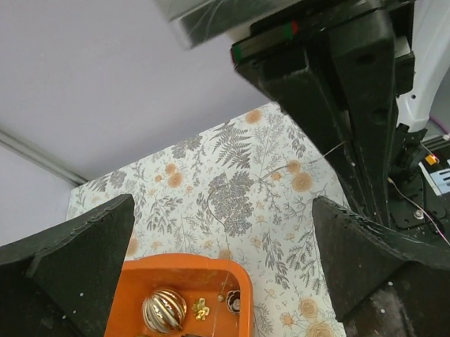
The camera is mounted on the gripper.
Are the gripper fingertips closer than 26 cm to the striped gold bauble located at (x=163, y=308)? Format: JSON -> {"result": false}
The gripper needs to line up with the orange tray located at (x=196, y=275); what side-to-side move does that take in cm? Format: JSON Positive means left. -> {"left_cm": 4.5}
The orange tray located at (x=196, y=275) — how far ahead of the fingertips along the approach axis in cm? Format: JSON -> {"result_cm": 10.4}
